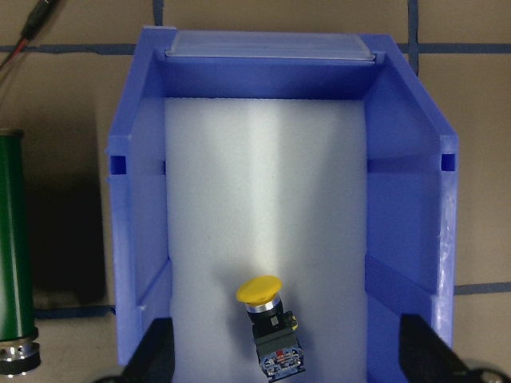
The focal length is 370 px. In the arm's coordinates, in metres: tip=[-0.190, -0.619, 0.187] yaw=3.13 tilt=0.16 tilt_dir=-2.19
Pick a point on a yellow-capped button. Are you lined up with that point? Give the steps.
Yellow-capped button: at (259, 290)
Spot straight below the gripper: (254, 261)
Offset right in the image ≈ 0.002 m
Offset up in the image ≈ -0.020 m
Image right, in the arm's axes = (cos(yaw), sin(yaw)) = (cos(3.13), sin(3.13)) = (-1.000, 0.012)
Image up, in the arm's axes = (-sin(yaw), cos(yaw)) = (-0.012, -1.000)
Move = offset right × image right + offset up × image up = 0.002 × (-1.000, 0.012) + (-0.020) × (-0.012, -1.000) = (-0.002, 0.020) m
New position = tip + move = (-0.190, -0.619) + (-0.002, 0.020) = (-0.192, -0.599) m
Length of the move = √((-0.002)² + 0.020²) = 0.02010 m
Lined up (within 0.02 m)? 0.02010 ≥ 0.02, so no
